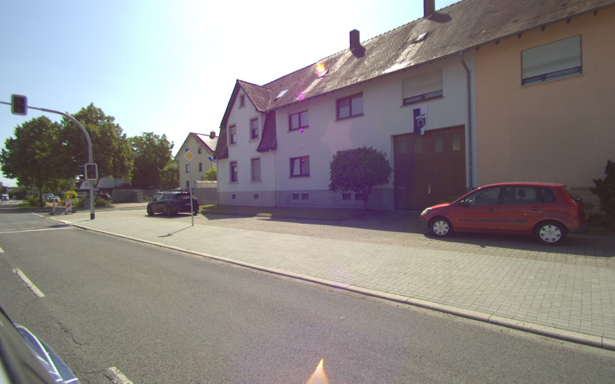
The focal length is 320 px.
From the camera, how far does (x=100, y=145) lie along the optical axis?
38.5 metres

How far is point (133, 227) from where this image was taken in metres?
15.4

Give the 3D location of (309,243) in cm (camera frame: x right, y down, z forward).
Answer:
(6, 144, 921)

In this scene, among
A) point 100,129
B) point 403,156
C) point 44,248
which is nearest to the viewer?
point 44,248

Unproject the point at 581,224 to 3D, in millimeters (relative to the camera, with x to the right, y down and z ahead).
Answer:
(5969, 682, 7156)

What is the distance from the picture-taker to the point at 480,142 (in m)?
13.2

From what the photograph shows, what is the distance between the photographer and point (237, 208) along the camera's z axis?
2653 centimetres

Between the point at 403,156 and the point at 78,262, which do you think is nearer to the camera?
the point at 78,262

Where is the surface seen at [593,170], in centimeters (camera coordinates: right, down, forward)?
(937, -69, 1078)

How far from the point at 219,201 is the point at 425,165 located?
62.1 feet

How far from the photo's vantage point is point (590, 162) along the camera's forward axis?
10.8 metres

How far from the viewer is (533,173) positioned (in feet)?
39.2

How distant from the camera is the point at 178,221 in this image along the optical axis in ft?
59.2

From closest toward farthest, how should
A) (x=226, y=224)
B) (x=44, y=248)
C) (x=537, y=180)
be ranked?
(x=44, y=248)
(x=537, y=180)
(x=226, y=224)

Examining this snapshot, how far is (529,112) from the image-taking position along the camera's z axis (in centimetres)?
1198

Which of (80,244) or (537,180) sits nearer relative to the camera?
(80,244)

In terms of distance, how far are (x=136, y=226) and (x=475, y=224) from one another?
1504cm

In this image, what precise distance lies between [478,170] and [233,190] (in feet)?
62.4

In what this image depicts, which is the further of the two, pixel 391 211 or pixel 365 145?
pixel 365 145

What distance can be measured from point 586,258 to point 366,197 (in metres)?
9.56

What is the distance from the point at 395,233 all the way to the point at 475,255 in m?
3.47

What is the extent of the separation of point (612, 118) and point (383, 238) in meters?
8.22

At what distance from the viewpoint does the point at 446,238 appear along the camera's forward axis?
354 inches
